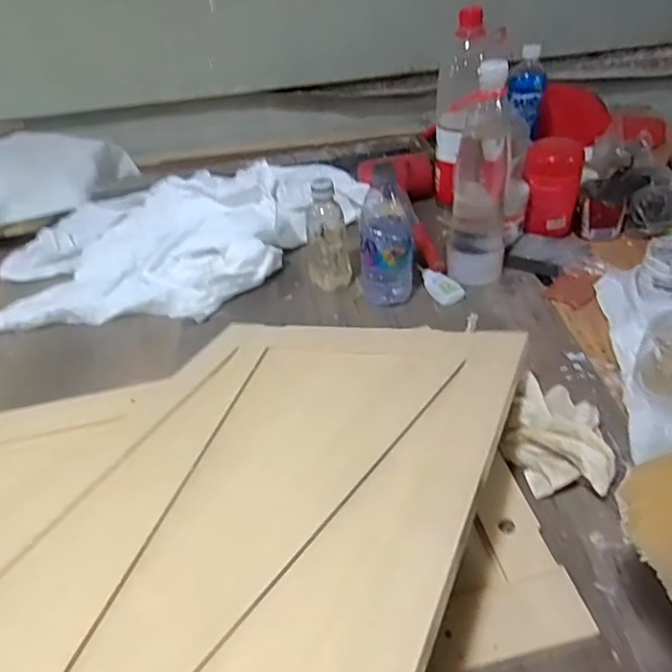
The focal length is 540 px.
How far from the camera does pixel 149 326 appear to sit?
2.496 ft

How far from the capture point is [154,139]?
1231mm

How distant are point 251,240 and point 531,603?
0.579m

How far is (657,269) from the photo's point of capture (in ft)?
2.230

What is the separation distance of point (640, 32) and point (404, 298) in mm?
1006

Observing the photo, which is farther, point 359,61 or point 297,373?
point 359,61

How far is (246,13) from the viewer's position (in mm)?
1132

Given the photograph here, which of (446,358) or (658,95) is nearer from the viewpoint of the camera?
(446,358)

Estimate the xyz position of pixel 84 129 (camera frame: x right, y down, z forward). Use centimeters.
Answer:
(-58.5, -48.0, 125.4)

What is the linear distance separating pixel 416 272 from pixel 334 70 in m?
0.675

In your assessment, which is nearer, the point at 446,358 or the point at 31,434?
the point at 446,358

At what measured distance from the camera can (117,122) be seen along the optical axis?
49.35 inches

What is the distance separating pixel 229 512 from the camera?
415 mm

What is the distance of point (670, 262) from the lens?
66.4cm

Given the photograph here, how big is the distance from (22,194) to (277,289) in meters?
0.555

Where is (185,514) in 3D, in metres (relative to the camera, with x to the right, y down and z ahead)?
(-0.119, 0.141, 0.426)

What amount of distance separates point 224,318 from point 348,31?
2.608 ft

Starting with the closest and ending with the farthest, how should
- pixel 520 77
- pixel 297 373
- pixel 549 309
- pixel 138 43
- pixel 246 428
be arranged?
pixel 246 428 < pixel 297 373 < pixel 549 309 < pixel 520 77 < pixel 138 43

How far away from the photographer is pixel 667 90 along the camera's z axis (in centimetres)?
126.1

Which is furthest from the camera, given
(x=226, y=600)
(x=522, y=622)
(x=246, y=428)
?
(x=246, y=428)

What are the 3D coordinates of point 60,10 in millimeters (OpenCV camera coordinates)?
(-587, -694, 1151)

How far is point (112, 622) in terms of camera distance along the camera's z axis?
1.194 ft

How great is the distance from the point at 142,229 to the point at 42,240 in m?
0.172
